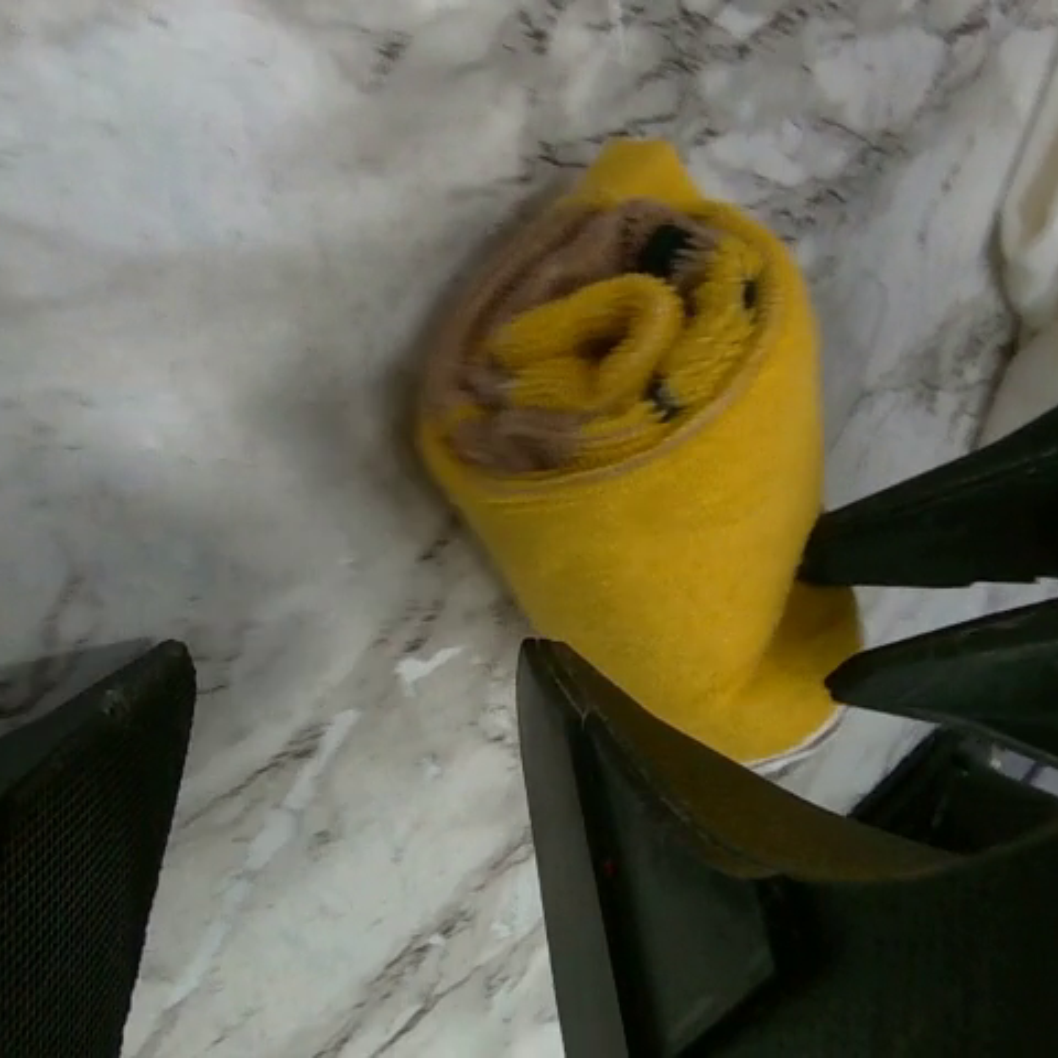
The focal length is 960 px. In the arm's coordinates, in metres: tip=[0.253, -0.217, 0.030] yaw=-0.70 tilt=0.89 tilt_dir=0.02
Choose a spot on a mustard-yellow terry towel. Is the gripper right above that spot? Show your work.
Mustard-yellow terry towel: pixel (618, 428)
Where the gripper would land: (272, 620)
Gap right in the picture ≈ 0.031 m
Gap up in the picture ≈ 0.036 m
Picture right, in the arm's axes = (cos(yaw), sin(yaw)) = (cos(-0.70), sin(-0.70)) = (0.765, -0.644)
Picture up, in the arm's axes = (-sin(yaw), cos(yaw)) = (0.644, 0.765)
Move = gap right * picture right + gap up * picture up = 0.031 * (0.765, -0.644) + 0.036 * (0.644, 0.765) = (0.047, 0.008) m
New position = tip + move = (0.253, -0.217) + (0.047, 0.008) = (0.300, -0.209) m
Distance to move = sqrt(0.047^2 + 0.008^2) = 0.048 m
Lined up (within 0.02 m)? 0.048 >= 0.02, so no
